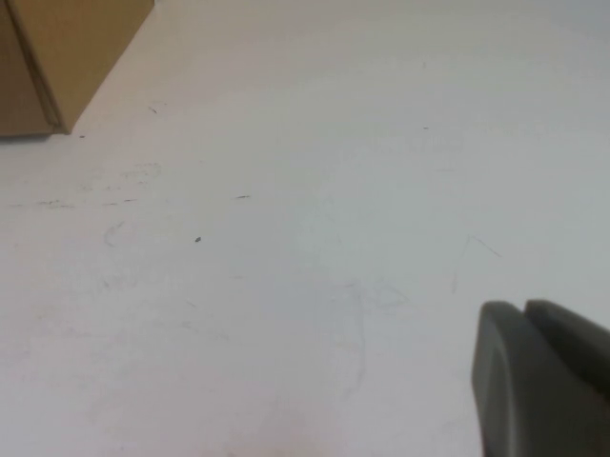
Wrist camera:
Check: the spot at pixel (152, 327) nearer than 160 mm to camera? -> Nope
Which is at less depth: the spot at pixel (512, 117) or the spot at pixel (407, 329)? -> spot at pixel (407, 329)
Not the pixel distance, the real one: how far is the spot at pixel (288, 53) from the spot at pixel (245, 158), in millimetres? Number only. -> 168
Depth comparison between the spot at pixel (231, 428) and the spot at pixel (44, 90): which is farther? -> spot at pixel (44, 90)
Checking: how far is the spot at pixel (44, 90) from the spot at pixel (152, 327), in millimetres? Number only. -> 221
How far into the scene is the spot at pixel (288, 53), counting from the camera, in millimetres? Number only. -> 520
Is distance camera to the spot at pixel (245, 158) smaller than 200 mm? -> Nope
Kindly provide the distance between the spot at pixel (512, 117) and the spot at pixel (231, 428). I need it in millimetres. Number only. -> 291
